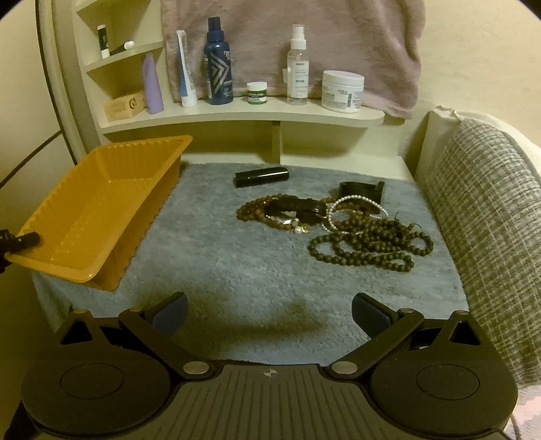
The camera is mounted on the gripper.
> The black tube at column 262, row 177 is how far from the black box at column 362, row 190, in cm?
~14.1 cm
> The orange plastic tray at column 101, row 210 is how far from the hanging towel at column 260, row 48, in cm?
~36.3 cm
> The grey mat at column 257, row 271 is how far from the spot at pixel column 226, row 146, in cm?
~30.1 cm
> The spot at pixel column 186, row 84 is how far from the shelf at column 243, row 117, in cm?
~11.9 cm
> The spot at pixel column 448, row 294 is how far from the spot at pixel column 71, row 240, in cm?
~51.0 cm
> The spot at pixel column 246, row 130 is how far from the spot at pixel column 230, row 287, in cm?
~31.6 cm
